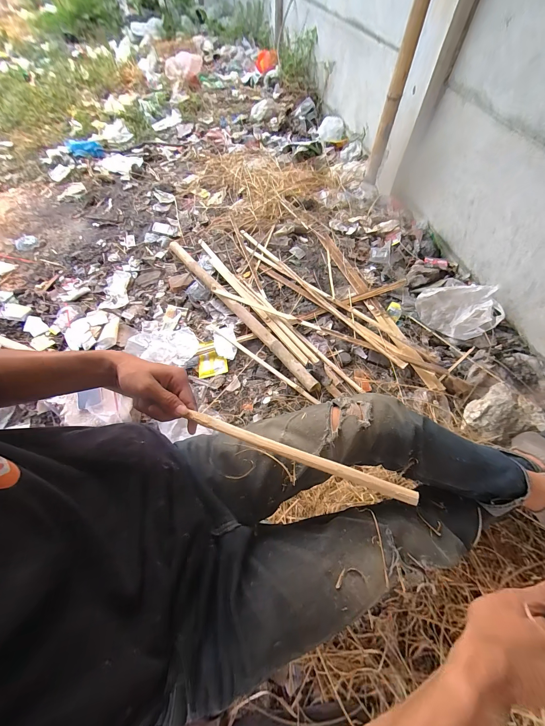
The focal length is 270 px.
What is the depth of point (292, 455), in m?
0.331
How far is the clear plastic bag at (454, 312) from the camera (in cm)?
96.8
